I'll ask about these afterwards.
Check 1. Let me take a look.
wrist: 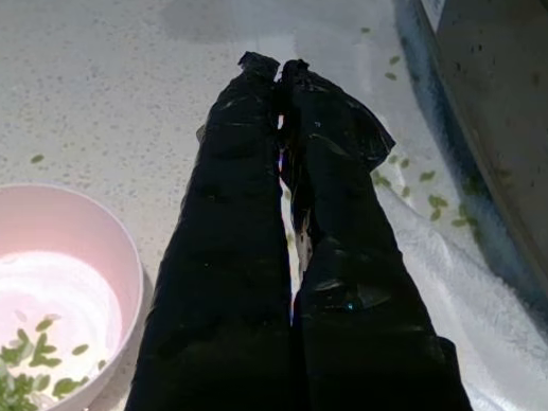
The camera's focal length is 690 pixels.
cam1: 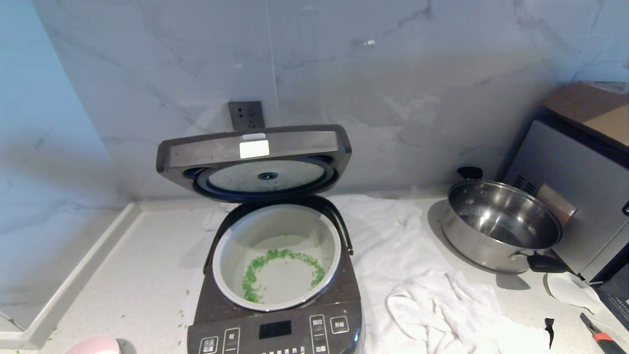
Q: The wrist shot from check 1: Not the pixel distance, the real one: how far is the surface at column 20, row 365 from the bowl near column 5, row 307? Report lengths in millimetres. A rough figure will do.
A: about 32 millimeters
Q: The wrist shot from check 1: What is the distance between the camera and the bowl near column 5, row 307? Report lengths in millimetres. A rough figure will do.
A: about 333 millimeters
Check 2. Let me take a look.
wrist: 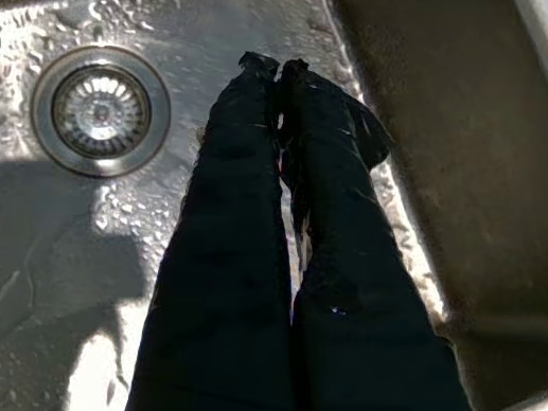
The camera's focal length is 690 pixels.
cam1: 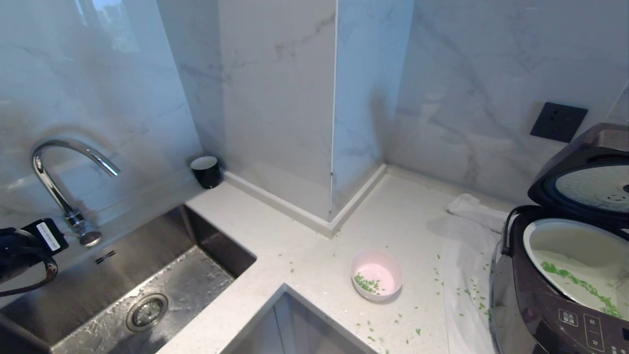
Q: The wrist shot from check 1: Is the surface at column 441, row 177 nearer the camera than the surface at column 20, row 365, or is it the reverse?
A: the surface at column 20, row 365
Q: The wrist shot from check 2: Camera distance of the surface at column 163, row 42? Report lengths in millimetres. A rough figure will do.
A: about 584 millimeters
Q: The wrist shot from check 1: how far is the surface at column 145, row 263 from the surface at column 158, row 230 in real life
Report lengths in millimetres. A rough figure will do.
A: about 21 millimeters
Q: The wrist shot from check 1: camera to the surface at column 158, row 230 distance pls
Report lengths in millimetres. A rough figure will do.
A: about 372 millimeters
